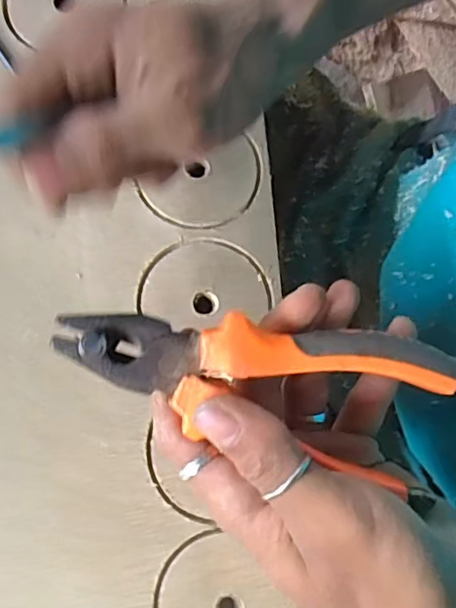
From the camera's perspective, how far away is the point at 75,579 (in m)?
0.225

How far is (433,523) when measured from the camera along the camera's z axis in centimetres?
20.6

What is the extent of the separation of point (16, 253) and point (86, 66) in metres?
0.103

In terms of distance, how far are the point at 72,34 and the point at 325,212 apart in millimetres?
221

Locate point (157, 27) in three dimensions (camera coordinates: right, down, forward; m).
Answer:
(-0.027, -0.096, 0.195)

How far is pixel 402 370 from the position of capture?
0.197 metres

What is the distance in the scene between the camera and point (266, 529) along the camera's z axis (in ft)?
0.609

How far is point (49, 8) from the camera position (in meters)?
0.291

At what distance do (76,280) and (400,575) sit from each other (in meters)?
0.180

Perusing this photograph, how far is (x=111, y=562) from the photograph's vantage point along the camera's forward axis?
230 millimetres

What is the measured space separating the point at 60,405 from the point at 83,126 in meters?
0.123

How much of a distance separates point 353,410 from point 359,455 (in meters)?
0.019

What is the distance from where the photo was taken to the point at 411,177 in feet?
1.213

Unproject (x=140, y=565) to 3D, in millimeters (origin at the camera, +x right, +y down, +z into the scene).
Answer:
(-40, 116, 233)

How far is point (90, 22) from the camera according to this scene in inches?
7.54

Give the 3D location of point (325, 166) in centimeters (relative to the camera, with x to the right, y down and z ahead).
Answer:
(6.1, -8.9, 37.9)

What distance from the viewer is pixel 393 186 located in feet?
1.238
